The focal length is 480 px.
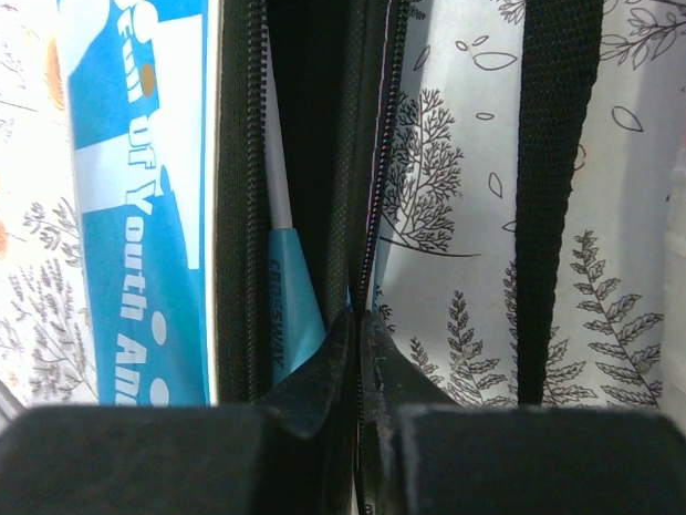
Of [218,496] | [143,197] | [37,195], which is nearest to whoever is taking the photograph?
[218,496]

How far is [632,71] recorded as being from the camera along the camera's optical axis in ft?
0.34

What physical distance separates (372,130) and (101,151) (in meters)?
0.10

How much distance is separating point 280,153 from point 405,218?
0.136 feet

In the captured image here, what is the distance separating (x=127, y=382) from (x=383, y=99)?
137mm

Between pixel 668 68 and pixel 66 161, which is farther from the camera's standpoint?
pixel 66 161

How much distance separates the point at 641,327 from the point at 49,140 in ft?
0.96

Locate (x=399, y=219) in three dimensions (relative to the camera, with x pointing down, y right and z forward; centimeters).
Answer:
(-1.1, 1.7, 14.4)

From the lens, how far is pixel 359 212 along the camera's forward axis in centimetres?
14.2

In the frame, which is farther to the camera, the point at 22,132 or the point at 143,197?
the point at 22,132

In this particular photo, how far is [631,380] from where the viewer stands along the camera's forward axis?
0.11 metres

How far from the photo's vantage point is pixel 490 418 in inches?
1.29

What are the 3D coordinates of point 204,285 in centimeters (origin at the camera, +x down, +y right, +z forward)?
(0.8, -4.2, 14.7)

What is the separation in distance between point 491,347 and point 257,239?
7.4 centimetres

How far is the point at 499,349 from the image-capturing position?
0.13 meters

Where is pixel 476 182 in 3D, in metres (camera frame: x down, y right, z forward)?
(-0.020, 0.036, 0.129)

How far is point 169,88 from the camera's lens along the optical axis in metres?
0.15

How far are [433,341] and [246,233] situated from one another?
64mm

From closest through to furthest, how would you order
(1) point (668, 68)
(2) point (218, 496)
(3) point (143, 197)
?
(2) point (218, 496)
(1) point (668, 68)
(3) point (143, 197)

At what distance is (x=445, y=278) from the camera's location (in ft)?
0.45

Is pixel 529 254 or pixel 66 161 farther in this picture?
pixel 66 161

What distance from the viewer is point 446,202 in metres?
0.14

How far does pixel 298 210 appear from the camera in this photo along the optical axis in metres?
0.15
